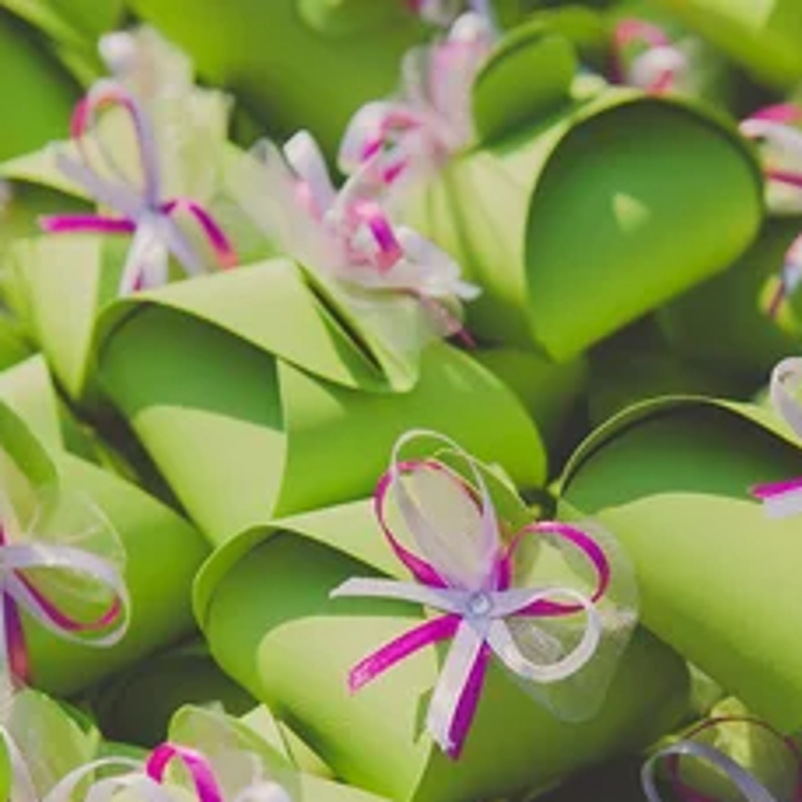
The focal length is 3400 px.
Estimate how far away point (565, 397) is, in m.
0.665
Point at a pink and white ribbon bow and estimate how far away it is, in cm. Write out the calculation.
Pixel: (481, 590)
Endpoints: (386, 471), (558, 684)
Apparent span = √((558 - 386)² + (684 - 471)²) = 274 px
True span ≈ 4.7 cm
Distance from the camera = focal length × true span / apparent span = 3400 × 4.7 / 274 = 58.3 cm
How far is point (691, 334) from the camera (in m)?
0.675
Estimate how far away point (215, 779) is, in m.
0.556
